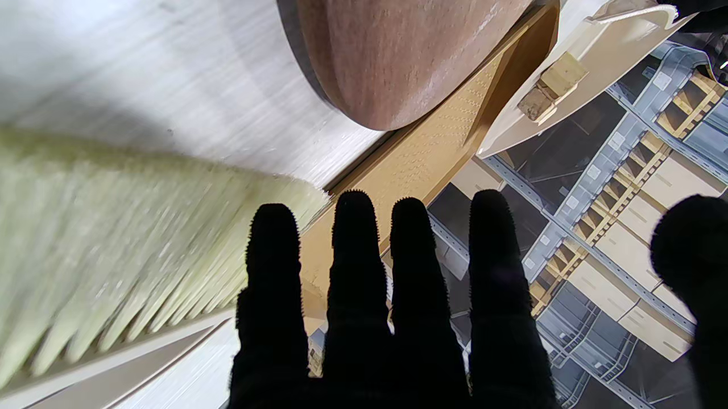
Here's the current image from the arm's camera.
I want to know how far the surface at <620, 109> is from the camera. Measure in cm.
Around 62.8 cm.
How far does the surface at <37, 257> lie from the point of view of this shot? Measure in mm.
Around 75 mm.
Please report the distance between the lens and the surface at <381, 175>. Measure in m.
Around 0.263 m.
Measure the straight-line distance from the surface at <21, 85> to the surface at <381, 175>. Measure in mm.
Around 216 mm.
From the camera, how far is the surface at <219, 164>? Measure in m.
Around 0.117 m.
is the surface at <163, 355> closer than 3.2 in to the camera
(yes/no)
No.
